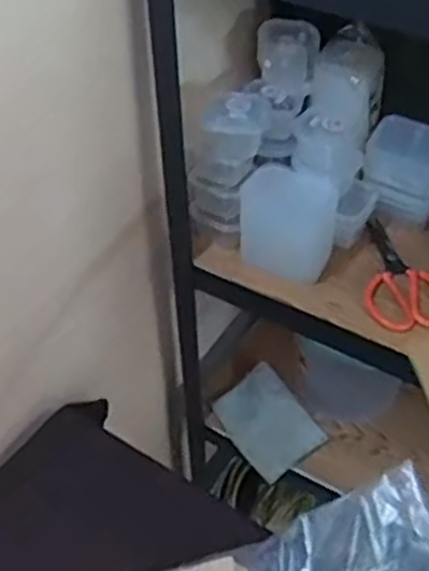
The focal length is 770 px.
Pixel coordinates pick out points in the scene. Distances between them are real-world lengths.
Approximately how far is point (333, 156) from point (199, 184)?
174 millimetres

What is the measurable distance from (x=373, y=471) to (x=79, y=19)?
79.7cm

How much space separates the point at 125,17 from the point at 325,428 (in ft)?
2.476

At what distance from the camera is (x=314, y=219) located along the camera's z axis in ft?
3.277

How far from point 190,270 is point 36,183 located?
273 millimetres

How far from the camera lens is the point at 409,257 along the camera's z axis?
41.14 inches

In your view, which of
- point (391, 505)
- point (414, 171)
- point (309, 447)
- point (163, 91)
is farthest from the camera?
point (309, 447)

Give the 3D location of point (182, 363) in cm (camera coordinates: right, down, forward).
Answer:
(-4.6, 11.3, 117.4)

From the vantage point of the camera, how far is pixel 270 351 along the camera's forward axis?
1.419 meters

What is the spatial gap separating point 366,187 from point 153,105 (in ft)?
1.046

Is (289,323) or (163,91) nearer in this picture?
(163,91)

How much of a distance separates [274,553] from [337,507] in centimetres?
7.7

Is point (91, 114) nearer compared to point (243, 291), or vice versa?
point (91, 114)

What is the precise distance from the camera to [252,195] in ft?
3.274

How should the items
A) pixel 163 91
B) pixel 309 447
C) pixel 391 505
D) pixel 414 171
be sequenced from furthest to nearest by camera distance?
pixel 309 447 → pixel 414 171 → pixel 163 91 → pixel 391 505

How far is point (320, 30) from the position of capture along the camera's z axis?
977 millimetres

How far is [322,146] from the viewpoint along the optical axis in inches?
37.28

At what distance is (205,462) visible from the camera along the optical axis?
1.338 m

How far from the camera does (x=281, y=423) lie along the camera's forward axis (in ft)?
4.084

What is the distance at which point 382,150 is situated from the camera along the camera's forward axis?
3.214ft

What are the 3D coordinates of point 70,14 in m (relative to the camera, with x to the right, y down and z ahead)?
(-0.151, -0.283, 0.800)

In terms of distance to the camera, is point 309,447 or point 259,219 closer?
point 259,219

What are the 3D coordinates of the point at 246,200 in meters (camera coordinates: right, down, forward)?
(0.042, -0.111, 0.998)
